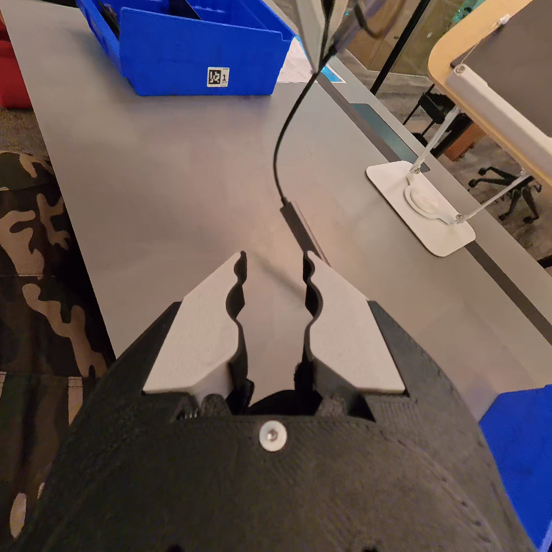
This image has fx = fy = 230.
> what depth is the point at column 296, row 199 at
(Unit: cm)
37.1 centimetres
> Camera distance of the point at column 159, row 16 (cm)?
29.8 centimetres
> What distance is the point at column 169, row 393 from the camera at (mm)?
62 millimetres
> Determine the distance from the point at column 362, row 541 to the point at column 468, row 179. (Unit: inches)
118.4 inches
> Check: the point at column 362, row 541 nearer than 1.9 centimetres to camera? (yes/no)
No
